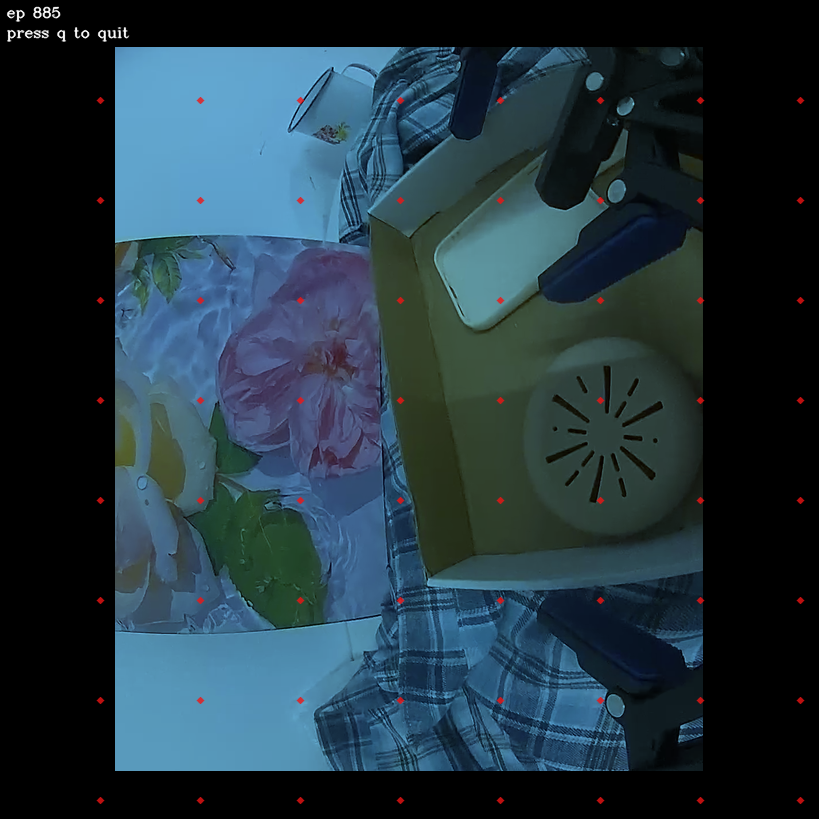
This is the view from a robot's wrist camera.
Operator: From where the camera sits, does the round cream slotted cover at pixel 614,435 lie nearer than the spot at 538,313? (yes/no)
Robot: Yes
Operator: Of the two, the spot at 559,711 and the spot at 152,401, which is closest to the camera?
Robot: The spot at 559,711
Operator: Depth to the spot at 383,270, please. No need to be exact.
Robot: Approximately 21 centimeters
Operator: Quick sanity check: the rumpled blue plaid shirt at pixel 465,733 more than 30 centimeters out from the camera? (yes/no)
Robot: No
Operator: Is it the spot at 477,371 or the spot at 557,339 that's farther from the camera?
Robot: The spot at 477,371
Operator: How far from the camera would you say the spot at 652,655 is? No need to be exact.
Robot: Approximately 5 centimeters
